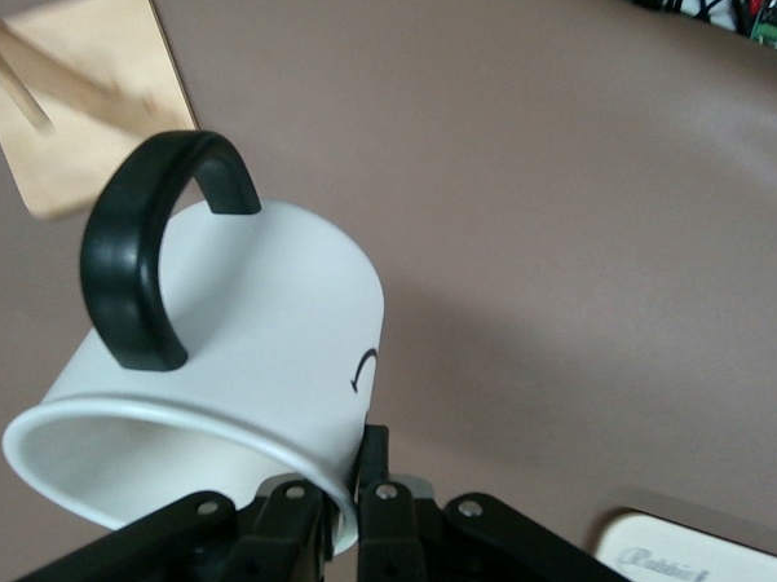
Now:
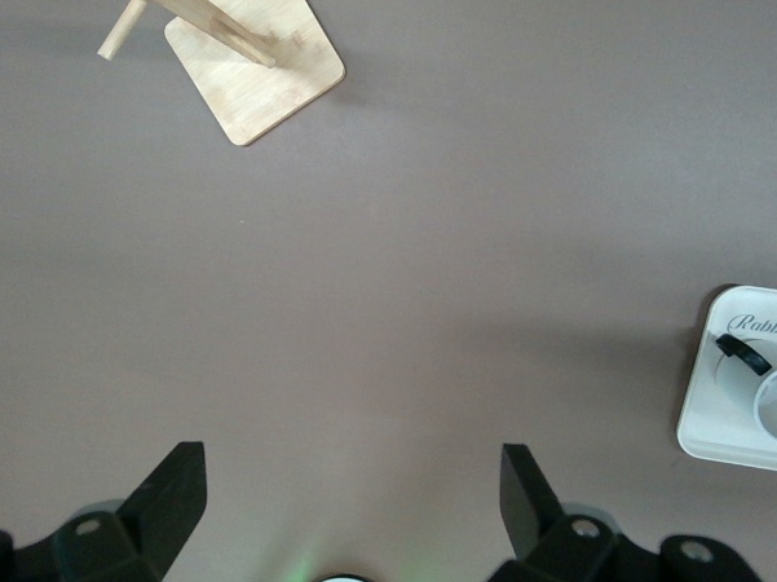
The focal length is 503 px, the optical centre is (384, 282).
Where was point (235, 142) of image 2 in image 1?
[31, 206]
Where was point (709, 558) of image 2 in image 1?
on the gripper
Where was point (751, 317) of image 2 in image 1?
[647, 553]
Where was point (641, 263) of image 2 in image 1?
[530, 465]
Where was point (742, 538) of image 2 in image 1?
out of view
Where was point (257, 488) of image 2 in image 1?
out of view
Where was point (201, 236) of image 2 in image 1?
out of view
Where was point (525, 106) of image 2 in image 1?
[421, 248]
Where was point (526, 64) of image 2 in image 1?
[430, 198]
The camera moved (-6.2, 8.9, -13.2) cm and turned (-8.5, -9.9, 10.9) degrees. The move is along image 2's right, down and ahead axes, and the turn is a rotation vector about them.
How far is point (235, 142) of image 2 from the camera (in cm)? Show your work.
Match in image 1: (31, 206)
Lens distortion: small
Corrected for the turn = (31, 206) rotated by (8.5, 9.9, -10.9) degrees = (127, 195)
Shift in x = 127 - 235 = -108 px
Pixels from centre = 127 - 384 = -257 px
Depth = (focal length * move right - pixels from centre * move ahead) / shift = (503 * (-6.2) - (-257) * (-13.2)) / (-108) = (-3118.6 - 3392.4) / (-108) = -6511 / (-108) = 60.3 cm
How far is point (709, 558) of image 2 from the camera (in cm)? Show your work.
Match in image 1: it moves with the camera, so can't triangulate
Depth ~ 9.2 cm
